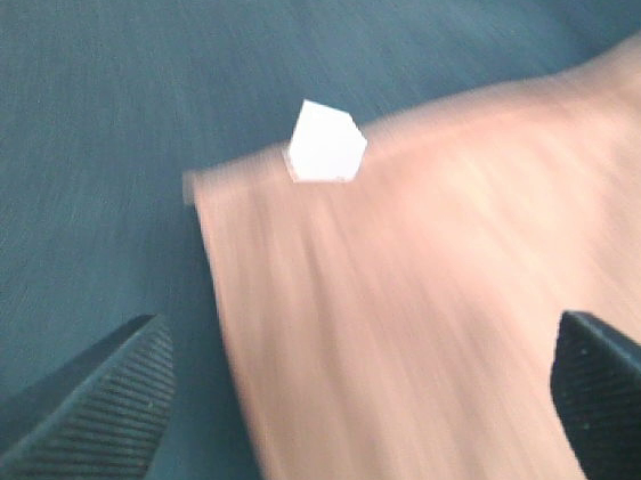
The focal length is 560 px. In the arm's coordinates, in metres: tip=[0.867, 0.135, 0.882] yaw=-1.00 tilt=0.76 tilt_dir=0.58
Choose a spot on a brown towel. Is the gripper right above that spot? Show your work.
Brown towel: at (622, 178)
Spot straight below the gripper: (354, 400)
Error right in the image ~ 0.137 m
Error up in the image ~ 0.112 m
Image right, in the arm's axes = (cos(yaw), sin(yaw)) = (cos(-1.00), sin(-1.00)) = (0.540, -0.841)
Image up, in the arm's axes = (-sin(yaw), cos(yaw)) = (0.841, 0.540)
Move = error right * image right + error up * image up = 0.137 * (0.540, -0.841) + 0.112 * (0.841, 0.540) = (0.168, -0.055) m
Goal = tip + move = (0.867, 0.135) + (0.168, -0.055) = (1.035, 0.080) m
Distance to move = sqrt(0.168**2 + (-0.055)**2) = 0.177 m
Lined up (within 0.02 m)? 0.177 >= 0.02, so no
